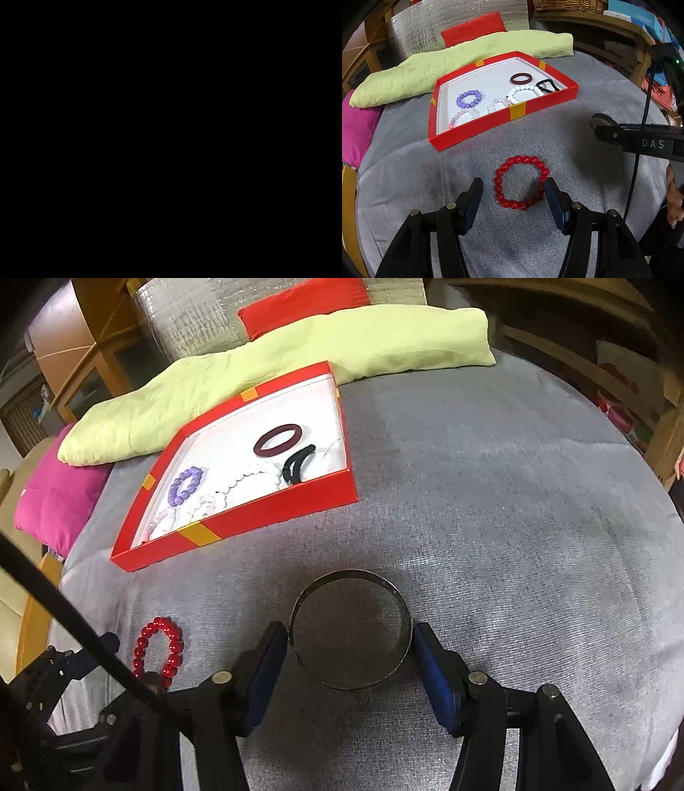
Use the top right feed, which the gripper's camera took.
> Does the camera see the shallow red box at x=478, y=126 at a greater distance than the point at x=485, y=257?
yep
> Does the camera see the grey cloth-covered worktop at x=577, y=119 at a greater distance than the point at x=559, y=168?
yep
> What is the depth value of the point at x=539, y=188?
13 cm
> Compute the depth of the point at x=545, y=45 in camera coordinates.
34 cm
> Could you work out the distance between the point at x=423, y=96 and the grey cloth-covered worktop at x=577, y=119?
42 cm
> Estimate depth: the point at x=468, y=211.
8 cm
